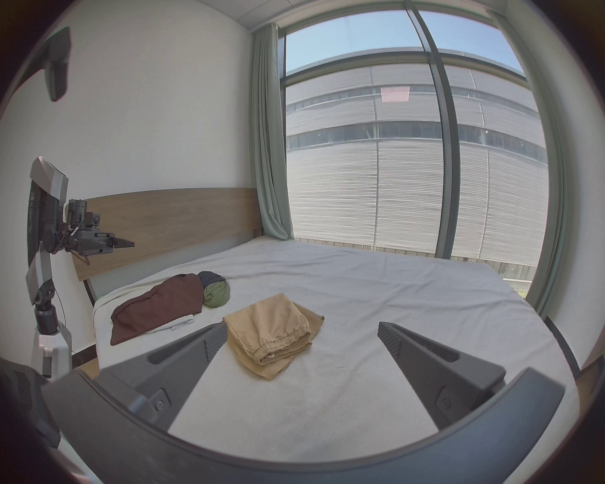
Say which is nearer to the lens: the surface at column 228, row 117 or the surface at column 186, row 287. The surface at column 186, row 287.
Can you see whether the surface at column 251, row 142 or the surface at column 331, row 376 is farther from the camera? The surface at column 251, row 142.
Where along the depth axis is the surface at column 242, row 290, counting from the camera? Approximately 0.670 m.
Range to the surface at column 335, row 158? Approximately 1.266 m.
